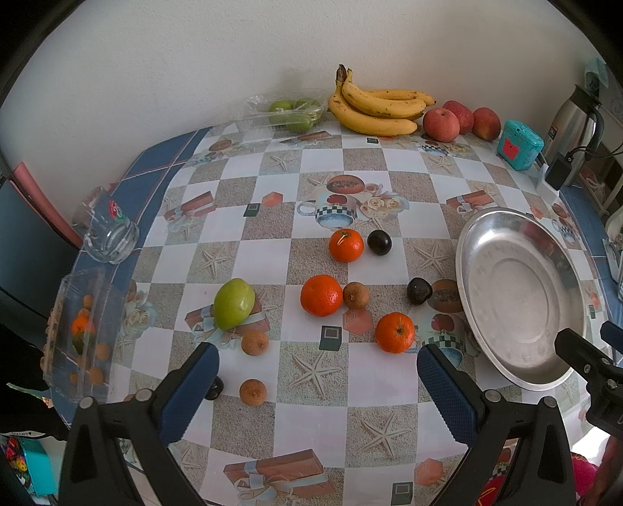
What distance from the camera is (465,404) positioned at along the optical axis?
0.06 meters

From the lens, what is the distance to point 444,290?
0.24 m

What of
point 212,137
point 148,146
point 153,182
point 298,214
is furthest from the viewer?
point 148,146

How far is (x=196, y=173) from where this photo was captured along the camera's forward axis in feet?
1.21

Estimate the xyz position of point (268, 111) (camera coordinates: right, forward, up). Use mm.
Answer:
(-105, 435, 359)

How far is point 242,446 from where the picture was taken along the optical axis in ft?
0.59

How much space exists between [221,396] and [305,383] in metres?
0.09

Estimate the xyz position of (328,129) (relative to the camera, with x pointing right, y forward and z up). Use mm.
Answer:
(25, 408, 283)

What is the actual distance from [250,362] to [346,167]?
0.988 ft

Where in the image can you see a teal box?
[520, 143]

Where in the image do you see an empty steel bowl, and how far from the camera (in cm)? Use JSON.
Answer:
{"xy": [502, 249], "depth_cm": 25.0}

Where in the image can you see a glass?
(109,230)

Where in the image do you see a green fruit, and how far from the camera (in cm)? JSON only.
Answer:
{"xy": [233, 304], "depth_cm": 21.9}

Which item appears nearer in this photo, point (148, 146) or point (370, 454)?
point (370, 454)

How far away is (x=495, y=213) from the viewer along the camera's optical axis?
24.1 cm

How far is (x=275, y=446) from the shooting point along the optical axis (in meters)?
0.18

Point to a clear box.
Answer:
(83, 331)

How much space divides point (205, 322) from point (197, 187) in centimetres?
24.0

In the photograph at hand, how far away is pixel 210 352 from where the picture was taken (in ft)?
0.31

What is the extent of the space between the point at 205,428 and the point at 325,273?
0.705 ft

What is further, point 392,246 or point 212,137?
point 212,137

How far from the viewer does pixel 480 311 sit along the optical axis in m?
0.22
